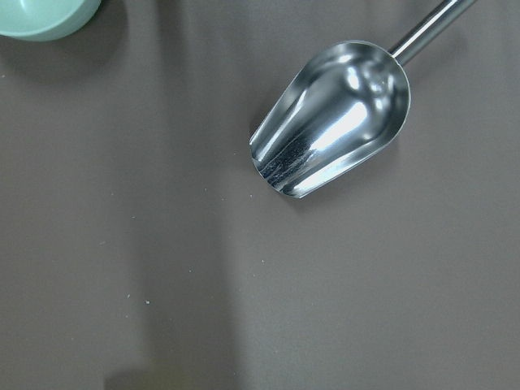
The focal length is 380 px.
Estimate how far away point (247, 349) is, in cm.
36.1
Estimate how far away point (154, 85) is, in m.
0.36
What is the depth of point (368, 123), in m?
0.33
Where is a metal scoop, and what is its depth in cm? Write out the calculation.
Location: (342, 110)
Endpoints: (326, 50), (404, 121)
Span in the image = √((404 - 326)² + (121 - 50)²) = 105 px
Real span ≈ 8.9 cm
Distance = focal length × real span / span in the image = 380 × 8.9 / 105 = 32.2 cm
